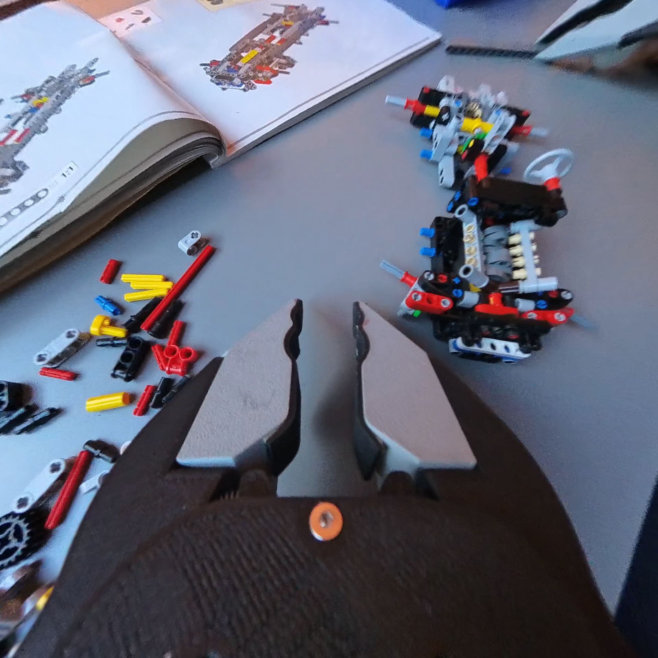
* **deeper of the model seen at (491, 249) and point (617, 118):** point (617, 118)
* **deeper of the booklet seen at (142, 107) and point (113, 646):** the booklet seen at (142, 107)
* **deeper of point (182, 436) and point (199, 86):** point (199, 86)
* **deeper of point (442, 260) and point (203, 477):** point (442, 260)
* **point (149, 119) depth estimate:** 157 mm
